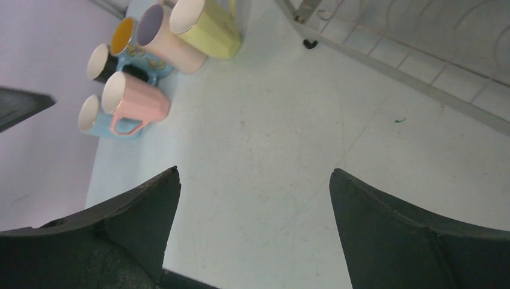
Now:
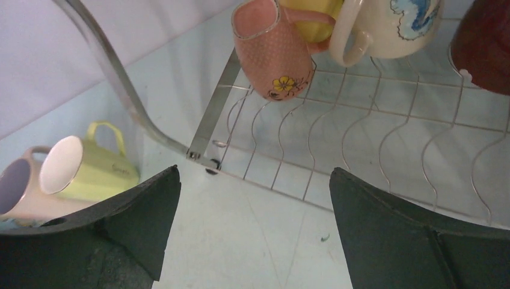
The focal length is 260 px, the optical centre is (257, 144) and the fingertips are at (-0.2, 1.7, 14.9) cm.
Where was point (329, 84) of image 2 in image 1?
out of view
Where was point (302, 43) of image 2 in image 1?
out of view
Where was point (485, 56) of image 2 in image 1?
out of view
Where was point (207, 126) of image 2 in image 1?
out of view
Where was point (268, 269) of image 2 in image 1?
[337, 135]
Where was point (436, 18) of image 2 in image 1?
out of view
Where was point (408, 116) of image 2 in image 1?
out of view
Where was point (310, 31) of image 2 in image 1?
out of view
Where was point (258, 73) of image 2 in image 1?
out of view
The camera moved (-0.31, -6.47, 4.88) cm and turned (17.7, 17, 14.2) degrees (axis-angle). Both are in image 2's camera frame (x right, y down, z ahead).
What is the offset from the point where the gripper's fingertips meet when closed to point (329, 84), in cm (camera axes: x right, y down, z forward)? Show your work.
Match in image 1: out of view, so can't triangulate
Estimated depth ≈ 36.0 cm
Right of the camera = (x - centre x) × depth / focal length = (329 - 257) × 36.0 / 260 = 10.0 cm
Down from the camera = (y - centre y) × depth / focal length = (84 - 144) × 36.0 / 260 = -8.3 cm
Offset = (right, down, depth) - fingertips = (10.0, -8.3, 36.0) - (-0.2, 1.7, 14.9) = (10.2, -10.0, 21.1) cm
Between the fingers? no
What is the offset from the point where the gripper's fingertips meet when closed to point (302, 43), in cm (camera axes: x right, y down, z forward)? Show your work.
Match in image 1: out of view, so can't triangulate
Estimated depth ≈ 27.8 cm
Right of the camera = (x - centre x) × depth / focal length = (302 - 257) × 27.8 / 260 = 4.8 cm
Down from the camera = (y - centre y) × depth / focal length = (43 - 144) × 27.8 / 260 = -10.8 cm
Offset = (right, down, depth) - fingertips = (4.8, -10.8, 27.8) - (-0.2, 1.7, 14.9) = (5.0, -12.5, 12.9) cm
Between the fingers? no
